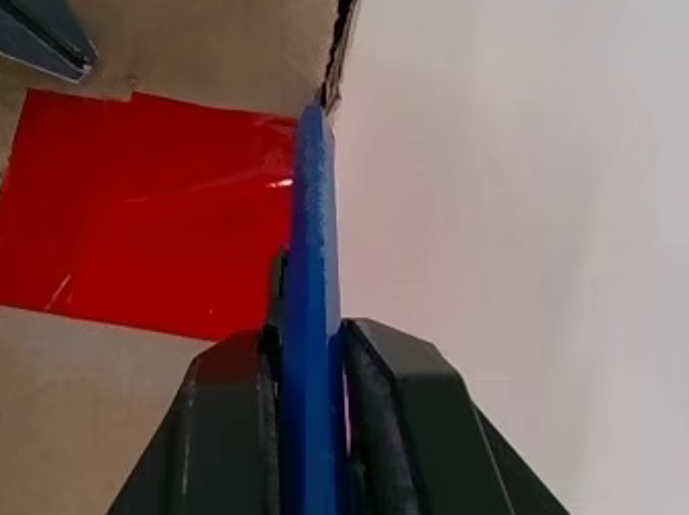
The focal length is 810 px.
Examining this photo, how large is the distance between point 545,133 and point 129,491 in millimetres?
190

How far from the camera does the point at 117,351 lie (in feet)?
0.490

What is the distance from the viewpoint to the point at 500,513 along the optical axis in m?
0.063

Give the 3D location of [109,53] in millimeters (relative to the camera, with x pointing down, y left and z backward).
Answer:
(-41, 47, -159)

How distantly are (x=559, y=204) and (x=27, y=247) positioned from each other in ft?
0.472

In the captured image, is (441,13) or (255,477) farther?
(441,13)

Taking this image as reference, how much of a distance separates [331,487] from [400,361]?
1.6 centimetres

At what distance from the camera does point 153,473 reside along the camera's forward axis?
6.7 centimetres

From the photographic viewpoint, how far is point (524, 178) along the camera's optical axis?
229 millimetres

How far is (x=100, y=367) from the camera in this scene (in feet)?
0.487

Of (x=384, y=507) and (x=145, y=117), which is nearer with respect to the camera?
(x=384, y=507)

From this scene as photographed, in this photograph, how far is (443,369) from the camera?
0.077 m

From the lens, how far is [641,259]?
0.751ft

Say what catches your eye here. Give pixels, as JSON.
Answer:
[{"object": "blue cutter", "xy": [312, 255]}]

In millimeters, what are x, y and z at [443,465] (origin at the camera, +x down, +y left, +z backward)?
(17, -8, -66)

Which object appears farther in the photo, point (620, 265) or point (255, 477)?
point (620, 265)

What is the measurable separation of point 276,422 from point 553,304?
166 millimetres

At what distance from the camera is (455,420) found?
0.232 feet
